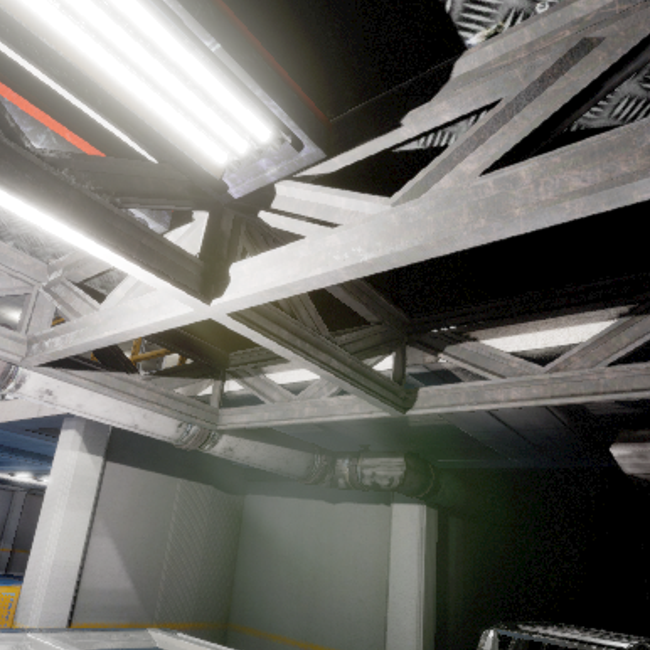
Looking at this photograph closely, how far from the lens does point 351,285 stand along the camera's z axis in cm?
378

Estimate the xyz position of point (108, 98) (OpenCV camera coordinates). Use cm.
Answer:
(-84, -86, 205)

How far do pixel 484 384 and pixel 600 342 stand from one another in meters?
0.72

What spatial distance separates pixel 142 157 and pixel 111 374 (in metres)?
2.09

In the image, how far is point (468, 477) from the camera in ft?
30.9

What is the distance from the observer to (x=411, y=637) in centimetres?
701

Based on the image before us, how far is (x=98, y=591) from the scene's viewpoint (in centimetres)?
709

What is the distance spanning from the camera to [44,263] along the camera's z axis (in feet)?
13.0

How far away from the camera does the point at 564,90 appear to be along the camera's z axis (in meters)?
1.94

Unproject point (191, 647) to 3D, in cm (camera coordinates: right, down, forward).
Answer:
(-66, 157, 244)

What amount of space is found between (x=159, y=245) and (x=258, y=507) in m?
8.10

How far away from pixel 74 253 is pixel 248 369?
2.01m

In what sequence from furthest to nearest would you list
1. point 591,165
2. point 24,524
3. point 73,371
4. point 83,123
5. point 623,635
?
1. point 24,524
2. point 623,635
3. point 73,371
4. point 83,123
5. point 591,165

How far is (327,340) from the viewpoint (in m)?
3.35

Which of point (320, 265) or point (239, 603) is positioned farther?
point (239, 603)

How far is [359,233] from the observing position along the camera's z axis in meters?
2.20

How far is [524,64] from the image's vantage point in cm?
203

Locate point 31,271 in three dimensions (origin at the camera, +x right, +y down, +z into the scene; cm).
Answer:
(-224, -40, 389)

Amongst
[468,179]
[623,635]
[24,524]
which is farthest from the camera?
[24,524]

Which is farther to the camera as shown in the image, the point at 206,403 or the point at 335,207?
the point at 206,403

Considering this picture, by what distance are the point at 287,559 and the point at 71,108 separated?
8029mm

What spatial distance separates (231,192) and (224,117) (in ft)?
1.22
